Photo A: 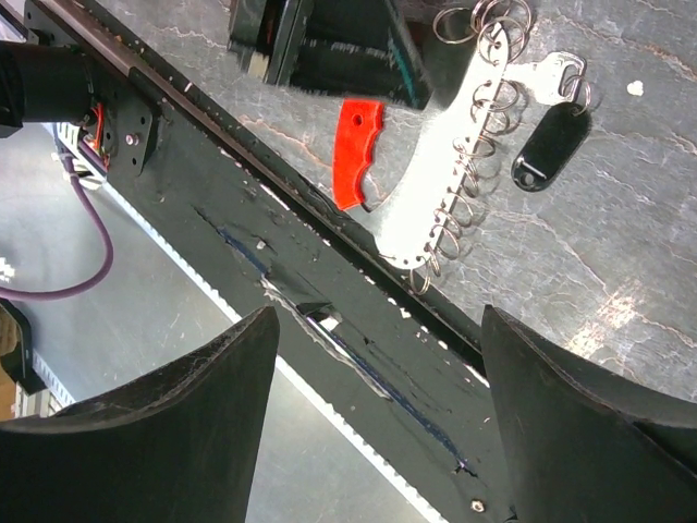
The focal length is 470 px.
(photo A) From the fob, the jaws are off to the left as seen in the photo.
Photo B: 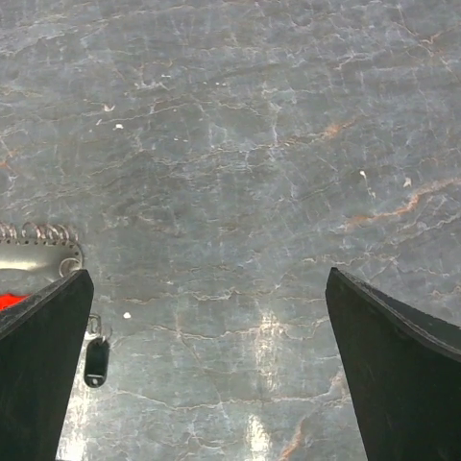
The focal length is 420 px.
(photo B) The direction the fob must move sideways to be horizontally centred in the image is right.
